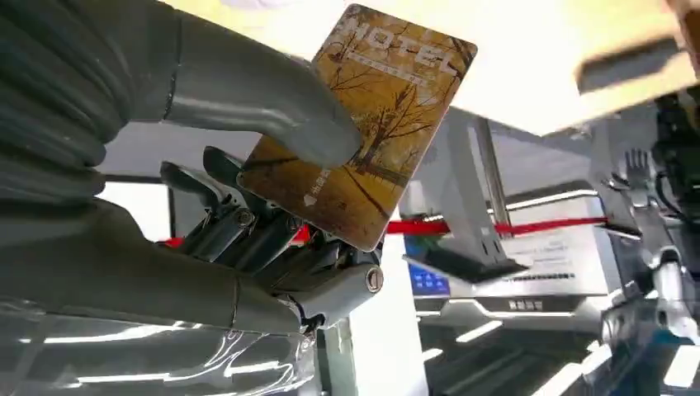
Operator: Check which of the spot at (397, 228) and the spot at (675, 49) is farther from the camera.
Robot: The spot at (397, 228)
Operator: Say the depth of the spot at (639, 69).
Robot: 35.1cm
Operator: Give me the range from the camera to the spot at (434, 248).
Robot: 140.1cm
